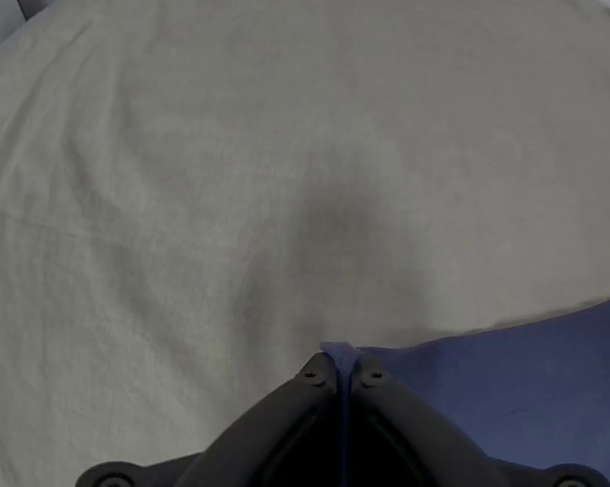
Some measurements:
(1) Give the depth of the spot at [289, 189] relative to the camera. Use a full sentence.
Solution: Looking through the camera, the spot at [289, 189] is about 0.19 metres away.
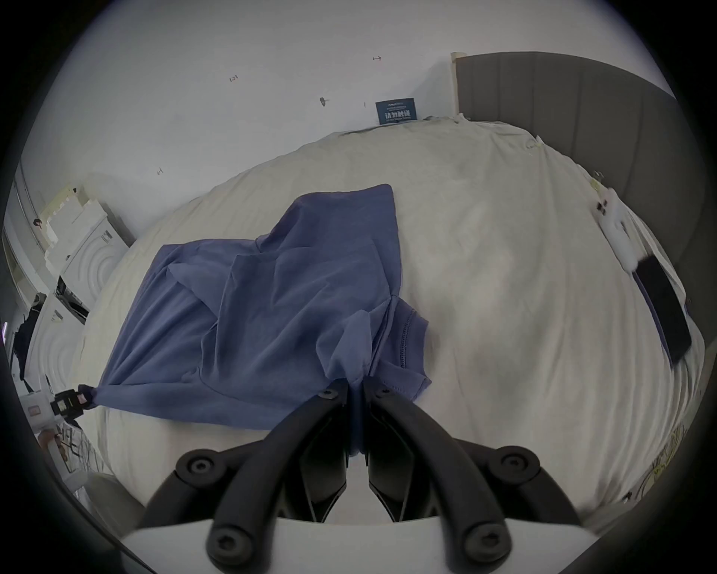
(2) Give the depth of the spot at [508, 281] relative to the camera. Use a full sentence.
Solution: Looking through the camera, the spot at [508, 281] is about 0.17 metres away.
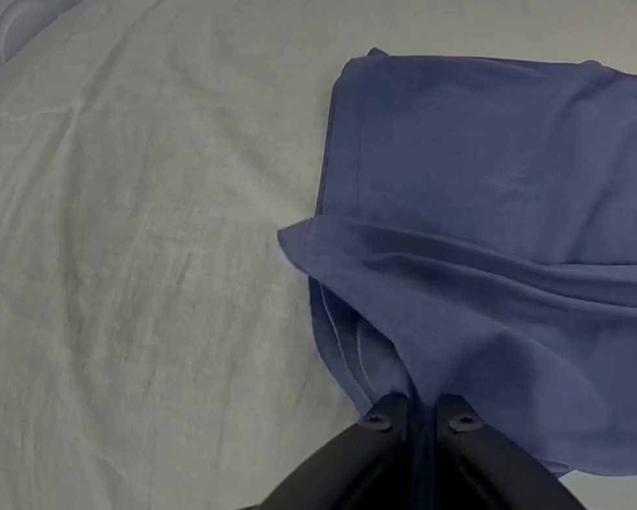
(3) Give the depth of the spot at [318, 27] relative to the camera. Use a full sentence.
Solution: Looking through the camera, the spot at [318, 27] is about 0.35 metres away.
